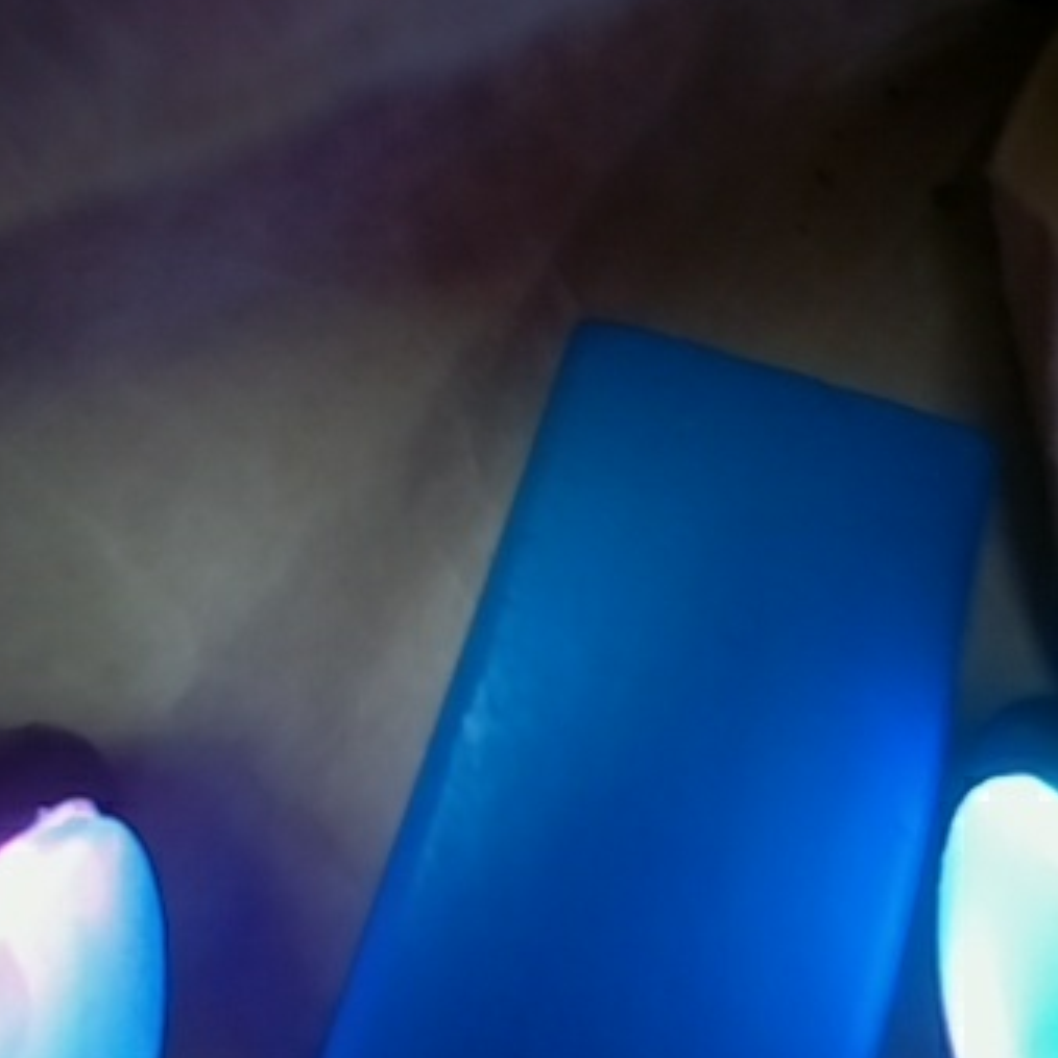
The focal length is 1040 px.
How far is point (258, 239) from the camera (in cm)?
7.3
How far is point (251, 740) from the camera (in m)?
0.074
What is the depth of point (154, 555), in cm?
7.2
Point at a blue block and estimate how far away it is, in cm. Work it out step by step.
Pixel: (658, 771)
Endpoints: (432, 742), (916, 882)
Size in pixels = √((916 - 432)² + (882 - 742)²) = 504 px
True size ≈ 2.9 cm
Depth = focal length × true size / size in pixels = 1040 × 2.9 / 504 = 6.0 cm
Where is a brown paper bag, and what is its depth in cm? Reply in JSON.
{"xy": [192, 461], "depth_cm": 7.3}
